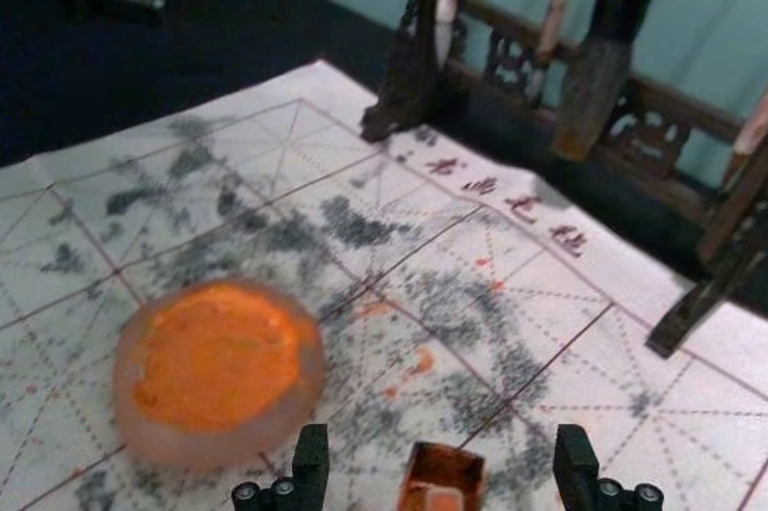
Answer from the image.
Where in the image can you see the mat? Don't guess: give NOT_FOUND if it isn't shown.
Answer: (673, 413)
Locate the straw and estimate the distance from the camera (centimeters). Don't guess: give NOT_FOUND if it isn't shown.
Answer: NOT_FOUND
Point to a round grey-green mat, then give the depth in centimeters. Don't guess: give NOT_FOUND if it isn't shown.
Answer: NOT_FOUND
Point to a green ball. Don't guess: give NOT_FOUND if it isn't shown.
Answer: NOT_FOUND
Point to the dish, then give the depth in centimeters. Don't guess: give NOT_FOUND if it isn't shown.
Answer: (183, 454), 22.0 cm
